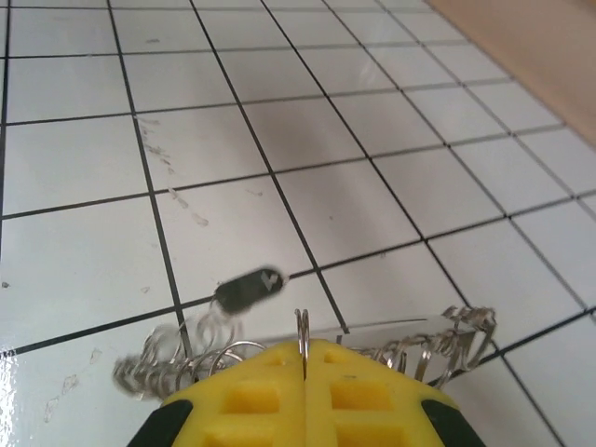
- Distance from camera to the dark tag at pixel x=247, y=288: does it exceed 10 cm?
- Yep.
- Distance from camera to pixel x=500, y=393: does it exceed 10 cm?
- Yep.
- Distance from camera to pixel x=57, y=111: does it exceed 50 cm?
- Nope.
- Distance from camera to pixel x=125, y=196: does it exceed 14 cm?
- Yep.
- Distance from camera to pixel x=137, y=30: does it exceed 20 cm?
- Yep.
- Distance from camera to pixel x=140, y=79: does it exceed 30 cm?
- Yep.
